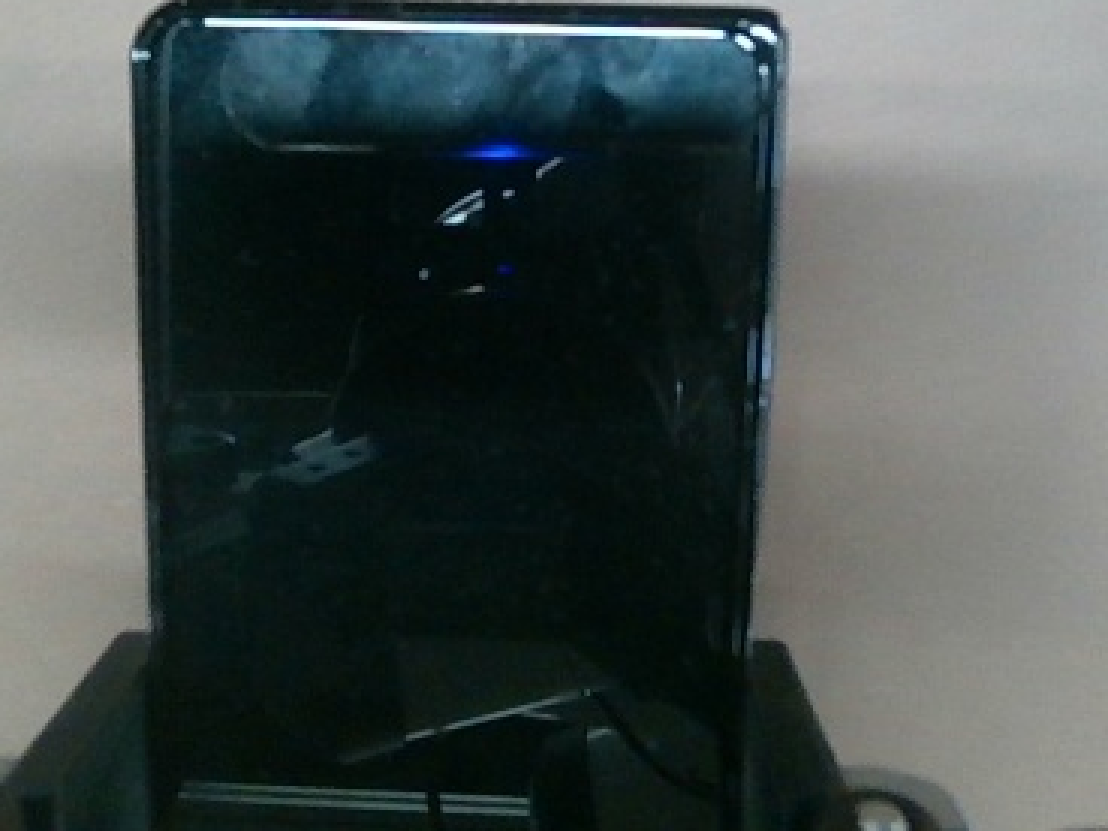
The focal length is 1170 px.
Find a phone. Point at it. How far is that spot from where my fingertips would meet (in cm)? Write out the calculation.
Where the fingertips would meet: at (460, 684), depth ≈ 16.4 cm
Phone: at (459, 239), depth ≈ 12.2 cm
Ahead = object depth - fingertip depth = 12.2 - 16.4 = -4.2 cm
Right of the fingertips ≈ 0.3 cm
Down from the fingertips ≈ -6.2 cm
Total distance = √(ahead² + right² + down²) = √((-4.2)² + 0.3² + (-6.2)²) = 7.5 cm
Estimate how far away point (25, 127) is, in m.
0.188
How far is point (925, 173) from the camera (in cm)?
17.8
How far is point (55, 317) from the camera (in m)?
0.193
